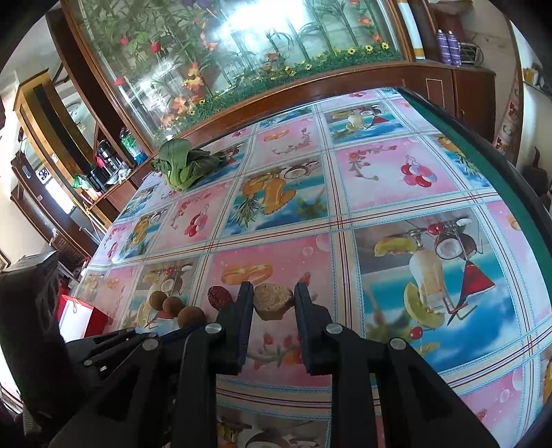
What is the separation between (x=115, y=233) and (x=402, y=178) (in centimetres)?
58.0

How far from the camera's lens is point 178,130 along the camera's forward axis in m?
1.143

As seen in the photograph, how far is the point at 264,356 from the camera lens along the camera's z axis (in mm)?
130

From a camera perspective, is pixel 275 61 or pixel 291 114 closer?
pixel 291 114

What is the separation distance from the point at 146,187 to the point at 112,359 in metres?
0.566

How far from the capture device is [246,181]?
11.79 inches

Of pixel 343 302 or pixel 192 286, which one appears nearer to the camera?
pixel 343 302

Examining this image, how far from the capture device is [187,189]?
385 millimetres

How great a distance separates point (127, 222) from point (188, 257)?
32.9cm

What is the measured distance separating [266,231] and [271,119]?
322 millimetres

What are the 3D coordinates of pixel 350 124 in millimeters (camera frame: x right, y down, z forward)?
(126, -178, 300)

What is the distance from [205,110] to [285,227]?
118.2 cm

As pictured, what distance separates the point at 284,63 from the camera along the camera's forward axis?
0.856 m

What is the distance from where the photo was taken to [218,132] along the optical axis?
110.3 centimetres

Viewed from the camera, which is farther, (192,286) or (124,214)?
(124,214)

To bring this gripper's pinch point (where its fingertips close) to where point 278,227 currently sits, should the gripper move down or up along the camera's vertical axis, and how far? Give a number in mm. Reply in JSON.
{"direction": "up", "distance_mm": 42}

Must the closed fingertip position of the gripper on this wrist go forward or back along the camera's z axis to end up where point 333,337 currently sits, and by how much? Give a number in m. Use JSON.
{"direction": "back", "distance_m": 0.055}

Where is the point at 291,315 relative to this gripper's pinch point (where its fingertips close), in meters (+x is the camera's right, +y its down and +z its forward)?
(0.012, 0.022, 0.016)

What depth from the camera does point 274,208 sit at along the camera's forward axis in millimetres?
232

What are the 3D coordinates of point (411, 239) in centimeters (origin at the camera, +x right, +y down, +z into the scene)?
(10.8, 0.5, 14.0)

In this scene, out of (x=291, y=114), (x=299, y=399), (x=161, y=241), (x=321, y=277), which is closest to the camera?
(x=299, y=399)

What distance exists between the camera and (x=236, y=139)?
1.415 feet

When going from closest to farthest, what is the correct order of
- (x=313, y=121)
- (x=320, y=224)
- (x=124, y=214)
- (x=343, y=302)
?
(x=343, y=302), (x=320, y=224), (x=313, y=121), (x=124, y=214)

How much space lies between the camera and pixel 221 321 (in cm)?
8.7

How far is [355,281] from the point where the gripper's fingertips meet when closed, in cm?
5.9

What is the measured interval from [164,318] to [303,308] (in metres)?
0.167

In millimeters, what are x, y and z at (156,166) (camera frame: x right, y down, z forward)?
(-238, -135, 370)
